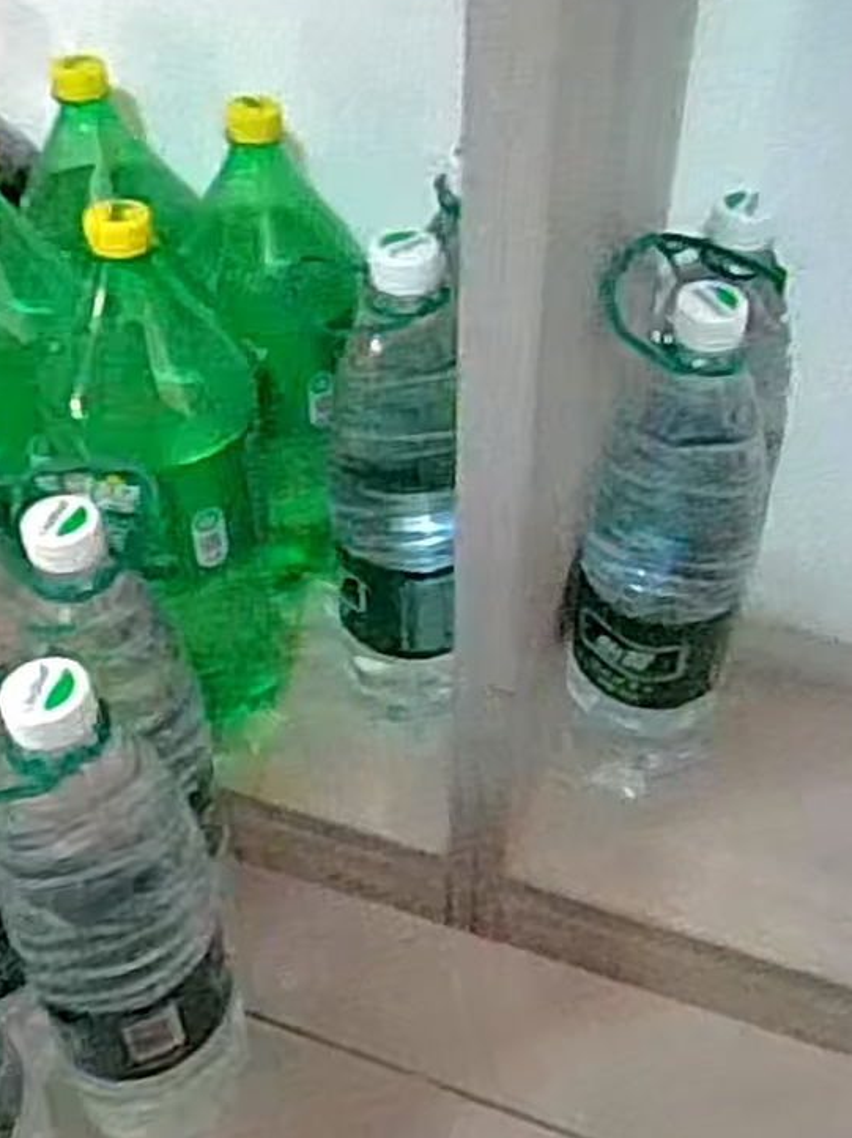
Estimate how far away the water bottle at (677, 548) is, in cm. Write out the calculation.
Edge pixels: (705, 237), (635, 797)
Real size ~ 28.9 cm
Size in the image = sqrt((705 - 635)**2 + (797 - 237)**2) = 564 px
Focal length ~ 1250 px
Depth = focal length * real size / size in the image = 1250 * 28.9 / 564 = 64.1 cm
